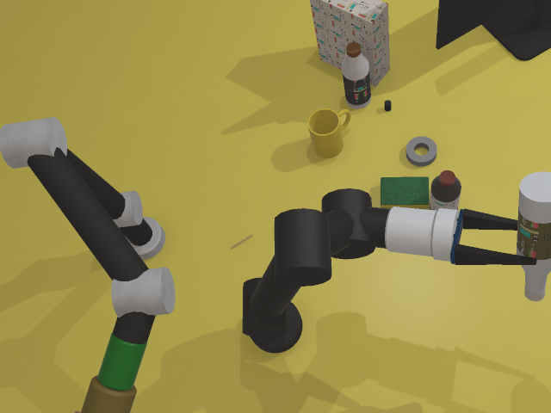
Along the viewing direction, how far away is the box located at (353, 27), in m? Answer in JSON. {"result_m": 1.40}
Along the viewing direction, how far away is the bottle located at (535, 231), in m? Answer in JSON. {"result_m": 0.90}
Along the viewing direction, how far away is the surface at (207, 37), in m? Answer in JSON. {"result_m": 1.69}
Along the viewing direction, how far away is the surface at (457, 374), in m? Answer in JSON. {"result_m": 1.22}
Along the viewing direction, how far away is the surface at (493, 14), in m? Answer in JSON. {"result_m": 1.42}
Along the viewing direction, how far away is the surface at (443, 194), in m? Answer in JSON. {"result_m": 1.28}
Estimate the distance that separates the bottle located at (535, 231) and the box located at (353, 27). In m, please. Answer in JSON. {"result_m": 0.68}
